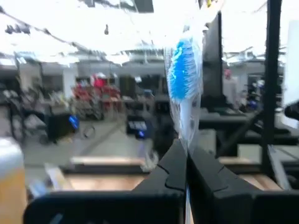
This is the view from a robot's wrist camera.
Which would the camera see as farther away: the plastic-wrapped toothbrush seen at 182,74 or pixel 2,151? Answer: Pixel 2,151 is further.
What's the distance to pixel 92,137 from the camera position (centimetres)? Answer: I'd say 478.5 centimetres.
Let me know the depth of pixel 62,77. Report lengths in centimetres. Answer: 480.0 centimetres.
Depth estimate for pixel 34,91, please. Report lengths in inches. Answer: Depth: 175.7 inches.
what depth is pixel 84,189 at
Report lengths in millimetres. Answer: Approximately 659 millimetres.
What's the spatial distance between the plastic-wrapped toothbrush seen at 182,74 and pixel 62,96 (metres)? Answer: Straight line: 5.190 metres.
